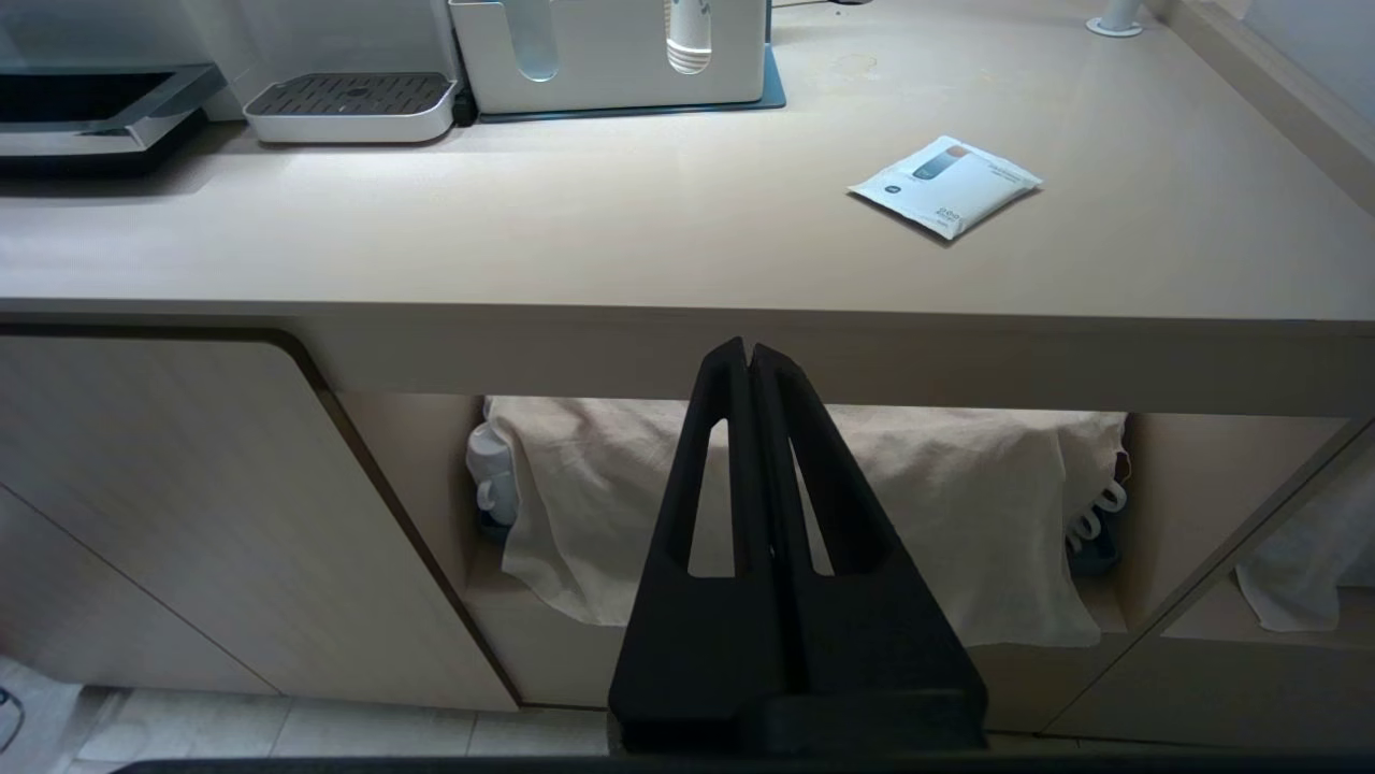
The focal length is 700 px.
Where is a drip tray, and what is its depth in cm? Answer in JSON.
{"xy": [331, 105], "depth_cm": 65.5}
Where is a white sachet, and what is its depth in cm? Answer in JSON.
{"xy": [952, 181], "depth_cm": 56.5}
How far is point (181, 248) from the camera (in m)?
0.557
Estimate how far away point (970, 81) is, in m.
0.700
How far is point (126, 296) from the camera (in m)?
0.518
